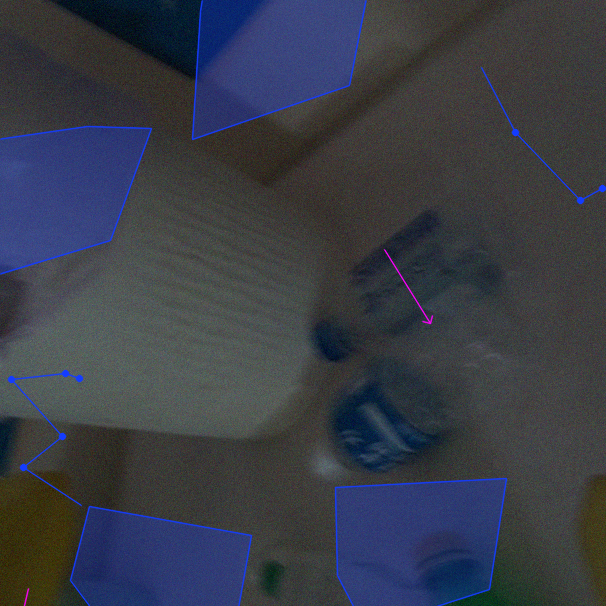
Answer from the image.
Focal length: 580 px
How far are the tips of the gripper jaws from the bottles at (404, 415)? 0.250 metres
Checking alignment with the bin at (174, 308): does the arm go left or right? left
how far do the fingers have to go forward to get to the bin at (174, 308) 0.265 metres
